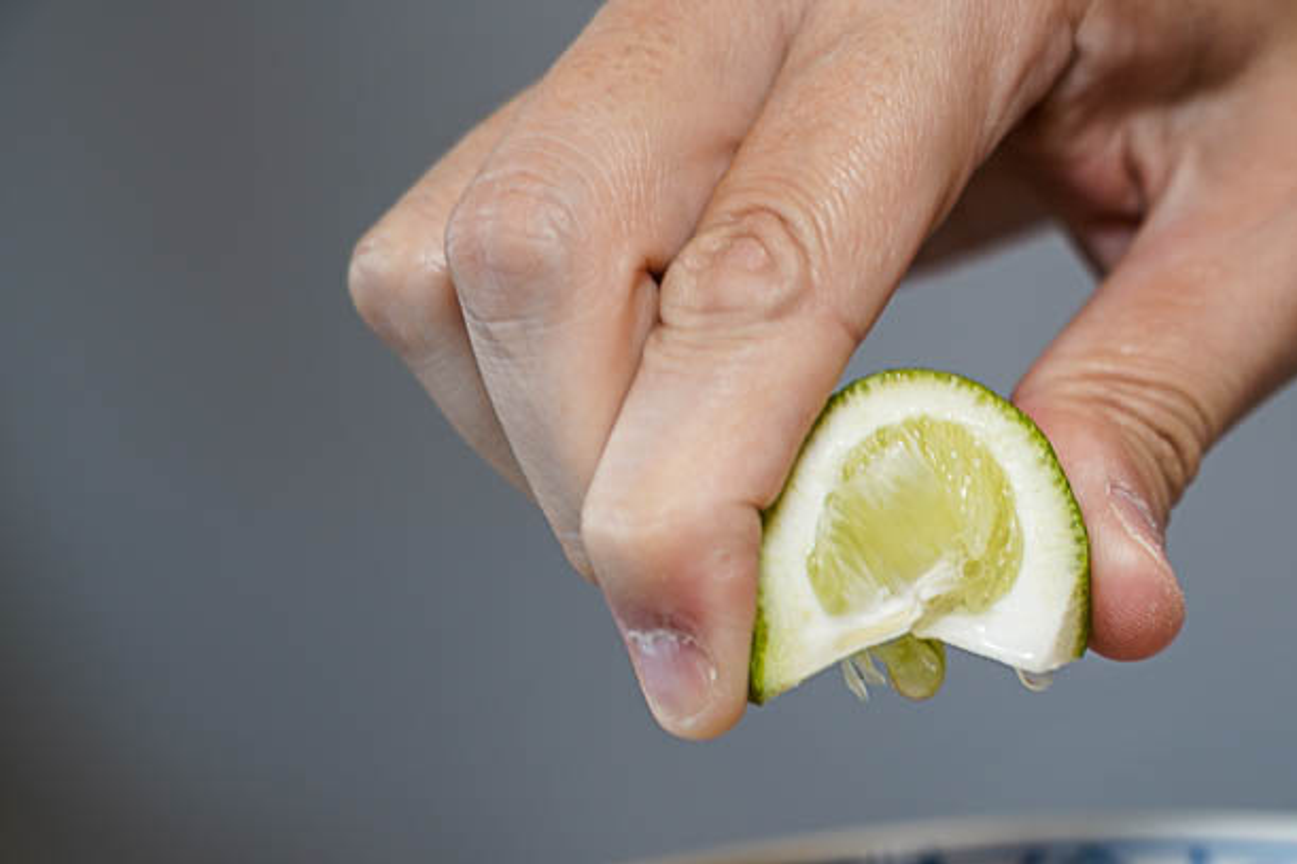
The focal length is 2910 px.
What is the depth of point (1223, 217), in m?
0.42
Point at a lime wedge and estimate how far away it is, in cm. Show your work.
Position in the image: (918, 540)
Endpoints: (752, 637), (1058, 468)
Size in pixels = √((1058 − 752)² + (637 − 468)²) = 350 px
Actual size ≈ 4.0 cm
Depth = focal length × actual size ÷ size in pixels = 2910 × 4.0 ÷ 350 = 33.3 cm
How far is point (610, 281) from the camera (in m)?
0.34
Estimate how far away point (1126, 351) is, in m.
0.39
